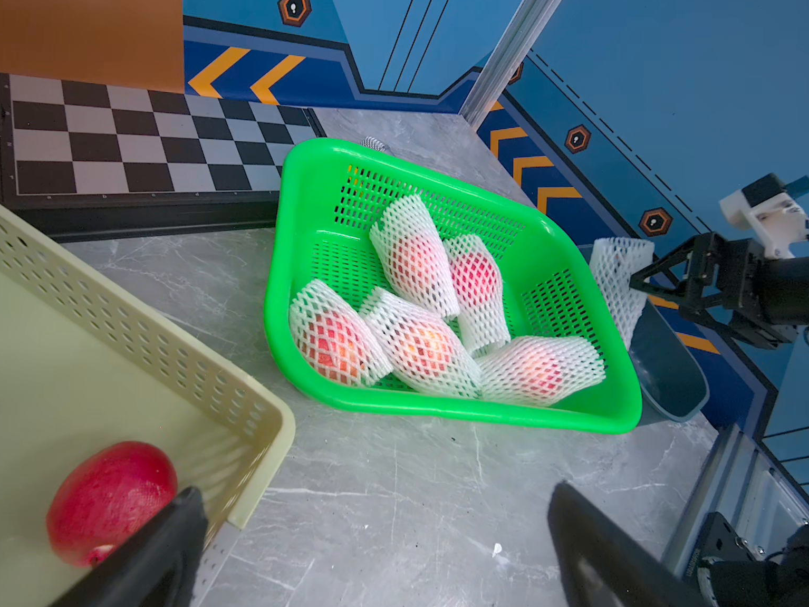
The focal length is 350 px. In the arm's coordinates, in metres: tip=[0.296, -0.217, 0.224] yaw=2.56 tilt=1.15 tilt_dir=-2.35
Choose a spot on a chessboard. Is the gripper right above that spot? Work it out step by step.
Chessboard: pixel (107, 161)
Where the gripper would land: (260, 555)
Error right in the image ≈ -0.190 m
Error up in the image ≈ 0.267 m
Image right, in the arm's axes = (cos(yaw), sin(yaw)) = (cos(2.56), sin(2.56)) = (-0.836, 0.549)
Image up, in the arm's axes = (-sin(yaw), cos(yaw)) = (-0.549, -0.836)
Move = error right × image right + error up × image up = -0.190 × (-0.836, 0.549) + 0.267 × (-0.549, -0.836) = (0.012, -0.328) m
Target = tip + move = (0.296, -0.217) + (0.012, -0.328) = (0.308, -0.545) m
Distance to move = √(0.012² + (-0.328)²) = 0.328 m
Lined up (within 0.02 m)? 0.328 ≥ 0.02, so no
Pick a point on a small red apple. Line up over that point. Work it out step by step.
Small red apple: pixel (122, 484)
Where the gripper would land: (260, 555)
Error right in the image ≈ -0.087 m
Error up in the image ≈ 0.024 m
Image right, in the arm's axes = (cos(yaw), sin(yaw)) = (cos(2.56), sin(2.56)) = (-0.836, 0.549)
Image up, in the arm's axes = (-sin(yaw), cos(yaw)) = (-0.549, -0.836)
Move = error right × image right + error up × image up = -0.087 × (-0.836, 0.549) + 0.024 × (-0.549, -0.836) = (0.060, -0.068) m
Target = tip + move = (0.296, -0.217) + (0.060, -0.068) = (0.356, -0.285) m
Distance to move = √(0.060² + (-0.068)²) = 0.091 m
Lined up before the move (within 0.02 m)? 0.091 ≥ 0.02, so no
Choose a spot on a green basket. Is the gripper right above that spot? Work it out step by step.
Green basket: pixel (343, 181)
Where the gripper would land: (260, 555)
Error right in the image ≈ 0.016 m
Error up in the image ≈ 0.314 m
Image right, in the arm's axes = (cos(yaw), sin(yaw)) = (cos(2.56), sin(2.56)) = (-0.836, 0.549)
Image up, in the arm's axes = (-sin(yaw), cos(yaw)) = (-0.549, -0.836)
Move = error right × image right + error up × image up = 0.016 × (-0.836, 0.549) + 0.314 × (-0.549, -0.836) = (-0.186, -0.254) m
Target = tip + move = (0.296, -0.217) + (-0.186, -0.254) = (0.110, -0.471) m
Distance to move = √((-0.186)² + (-0.254)²) = 0.315 m
Lined up (within 0.02 m)? 0.315 ≥ 0.02, so no
